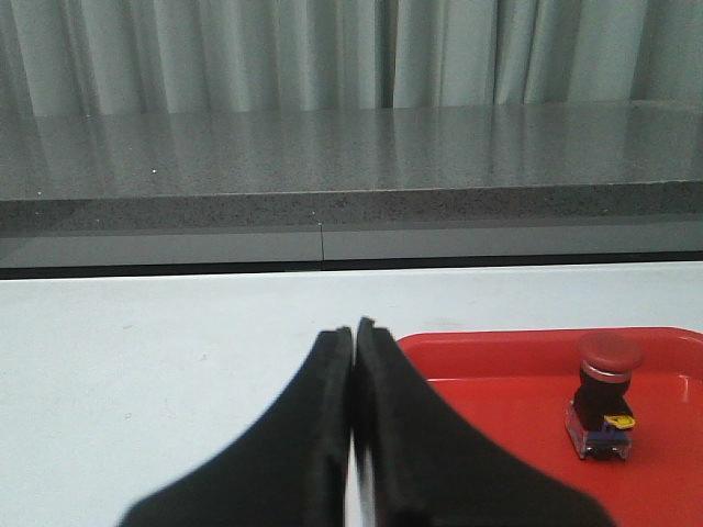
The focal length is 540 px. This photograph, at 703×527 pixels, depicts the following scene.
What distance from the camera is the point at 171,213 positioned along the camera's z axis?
58.8 centimetres

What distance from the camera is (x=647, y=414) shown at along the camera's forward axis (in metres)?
0.388

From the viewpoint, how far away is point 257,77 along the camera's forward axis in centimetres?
106.9

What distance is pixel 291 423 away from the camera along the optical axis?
7.4 cm

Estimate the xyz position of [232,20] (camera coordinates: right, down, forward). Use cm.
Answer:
(-22.1, -41.0, 100.9)

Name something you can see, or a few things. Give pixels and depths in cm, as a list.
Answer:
- white counter (165, 340): 49.4 cm

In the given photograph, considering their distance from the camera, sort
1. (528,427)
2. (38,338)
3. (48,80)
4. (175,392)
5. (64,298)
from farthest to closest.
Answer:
(48,80)
(64,298)
(38,338)
(175,392)
(528,427)

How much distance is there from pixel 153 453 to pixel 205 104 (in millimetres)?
836

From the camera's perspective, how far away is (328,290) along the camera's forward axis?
58.2cm

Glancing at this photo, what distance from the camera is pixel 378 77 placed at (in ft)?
3.530

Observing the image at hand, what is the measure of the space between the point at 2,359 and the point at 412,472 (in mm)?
517

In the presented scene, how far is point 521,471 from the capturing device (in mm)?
61

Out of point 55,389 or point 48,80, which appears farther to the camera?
point 48,80

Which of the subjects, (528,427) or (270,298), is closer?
(528,427)

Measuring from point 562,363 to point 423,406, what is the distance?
15.39 inches

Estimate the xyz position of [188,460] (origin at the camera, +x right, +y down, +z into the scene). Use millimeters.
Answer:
(-109, 145, 362)

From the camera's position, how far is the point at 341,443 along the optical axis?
0.071 m

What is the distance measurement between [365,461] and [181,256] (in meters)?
0.549
